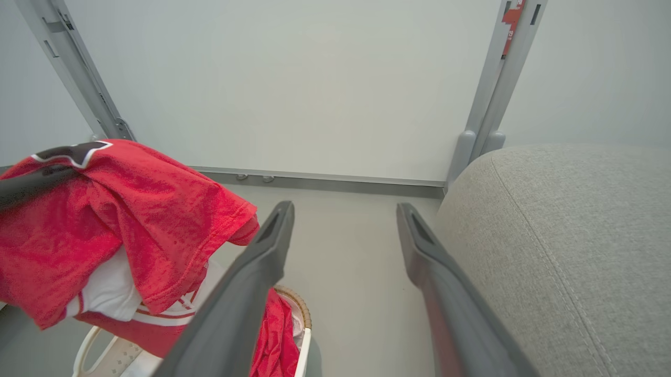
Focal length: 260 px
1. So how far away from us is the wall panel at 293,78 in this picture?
0.603 m
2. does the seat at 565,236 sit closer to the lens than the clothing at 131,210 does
no
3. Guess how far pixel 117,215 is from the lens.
0.202 m
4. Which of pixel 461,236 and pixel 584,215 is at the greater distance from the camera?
pixel 461,236
